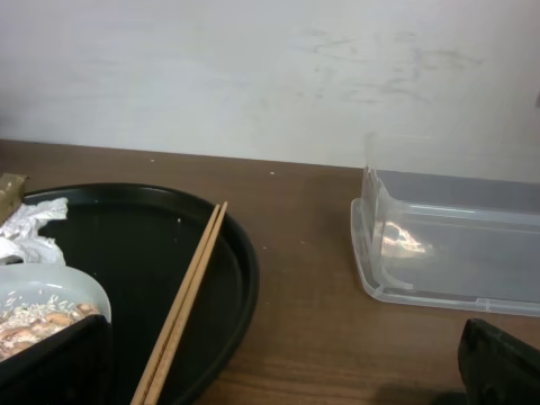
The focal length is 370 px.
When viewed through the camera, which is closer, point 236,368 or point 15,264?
point 236,368

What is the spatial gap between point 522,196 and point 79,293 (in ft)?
1.707

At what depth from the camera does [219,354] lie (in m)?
0.260

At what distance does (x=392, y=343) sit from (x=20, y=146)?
67.5cm

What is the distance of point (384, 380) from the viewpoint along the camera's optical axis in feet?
0.890

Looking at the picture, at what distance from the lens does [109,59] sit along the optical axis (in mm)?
579

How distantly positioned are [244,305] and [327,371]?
8.6cm

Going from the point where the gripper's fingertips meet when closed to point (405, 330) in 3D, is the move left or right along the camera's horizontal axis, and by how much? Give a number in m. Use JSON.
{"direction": "right", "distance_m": 0.115}

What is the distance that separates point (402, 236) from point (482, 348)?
0.235 metres

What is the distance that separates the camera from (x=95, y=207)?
472 mm

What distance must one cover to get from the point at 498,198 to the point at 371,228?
0.239 m

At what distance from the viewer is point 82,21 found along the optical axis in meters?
0.557

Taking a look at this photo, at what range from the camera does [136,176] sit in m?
0.564

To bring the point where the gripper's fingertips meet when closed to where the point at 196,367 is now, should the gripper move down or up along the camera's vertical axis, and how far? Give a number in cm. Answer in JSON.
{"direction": "down", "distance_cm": 9.0}

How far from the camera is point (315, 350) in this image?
0.295m

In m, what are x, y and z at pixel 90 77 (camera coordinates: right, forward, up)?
(-0.290, 0.597, 0.203)

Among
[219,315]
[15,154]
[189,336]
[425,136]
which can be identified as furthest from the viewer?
[15,154]

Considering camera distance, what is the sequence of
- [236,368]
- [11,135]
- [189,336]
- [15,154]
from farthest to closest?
[11,135] → [15,154] → [189,336] → [236,368]

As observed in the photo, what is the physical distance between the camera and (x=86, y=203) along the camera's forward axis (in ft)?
1.554

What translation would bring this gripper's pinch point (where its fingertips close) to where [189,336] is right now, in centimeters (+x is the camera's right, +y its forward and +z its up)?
(-6.9, 20.6, -7.6)

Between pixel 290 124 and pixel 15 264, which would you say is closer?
pixel 15 264

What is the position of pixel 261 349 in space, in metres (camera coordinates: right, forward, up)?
(-0.007, 0.295, -0.118)

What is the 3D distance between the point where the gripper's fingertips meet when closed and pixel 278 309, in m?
0.246

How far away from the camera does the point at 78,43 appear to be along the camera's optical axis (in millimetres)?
572

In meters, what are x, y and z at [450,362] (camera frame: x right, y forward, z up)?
(0.145, 0.286, -0.129)

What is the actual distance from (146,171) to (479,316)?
484 millimetres
